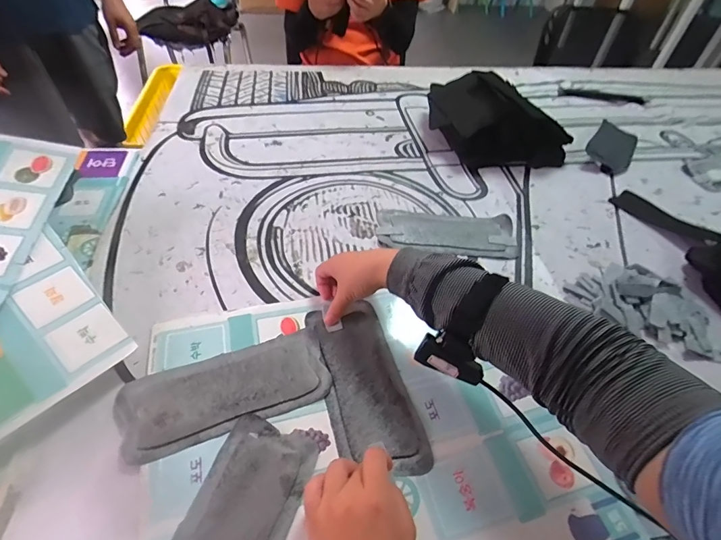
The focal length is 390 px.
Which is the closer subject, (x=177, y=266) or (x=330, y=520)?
(x=330, y=520)

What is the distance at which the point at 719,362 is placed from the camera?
535 millimetres

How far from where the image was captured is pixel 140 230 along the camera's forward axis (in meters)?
0.629

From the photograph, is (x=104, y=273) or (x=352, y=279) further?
(x=104, y=273)

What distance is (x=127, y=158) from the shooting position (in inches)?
30.24

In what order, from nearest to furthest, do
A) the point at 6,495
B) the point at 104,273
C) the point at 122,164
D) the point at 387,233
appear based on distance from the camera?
1. the point at 6,495
2. the point at 104,273
3. the point at 387,233
4. the point at 122,164

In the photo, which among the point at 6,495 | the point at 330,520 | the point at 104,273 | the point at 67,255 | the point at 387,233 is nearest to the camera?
the point at 330,520

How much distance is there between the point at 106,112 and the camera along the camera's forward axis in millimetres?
1201

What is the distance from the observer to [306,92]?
103.9 centimetres

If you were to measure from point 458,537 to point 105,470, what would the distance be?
14.31 inches

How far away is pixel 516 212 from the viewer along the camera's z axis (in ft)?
2.384

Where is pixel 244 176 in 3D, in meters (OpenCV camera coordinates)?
(-0.224, -0.181, 0.760)

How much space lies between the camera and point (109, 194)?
69.3cm

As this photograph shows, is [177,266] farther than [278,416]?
Yes

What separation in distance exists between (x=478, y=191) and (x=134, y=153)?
692 mm

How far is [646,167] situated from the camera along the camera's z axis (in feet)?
2.868

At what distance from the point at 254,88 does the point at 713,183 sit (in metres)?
1.092

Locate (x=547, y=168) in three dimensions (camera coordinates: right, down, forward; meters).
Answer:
(0.400, -0.218, 0.841)

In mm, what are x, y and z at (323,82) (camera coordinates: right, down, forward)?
(-102, -521, 1093)

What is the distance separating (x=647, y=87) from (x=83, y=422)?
158.8 centimetres

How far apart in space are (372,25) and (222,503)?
1.389 meters

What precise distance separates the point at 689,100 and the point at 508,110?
797 millimetres

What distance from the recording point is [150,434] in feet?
1.358
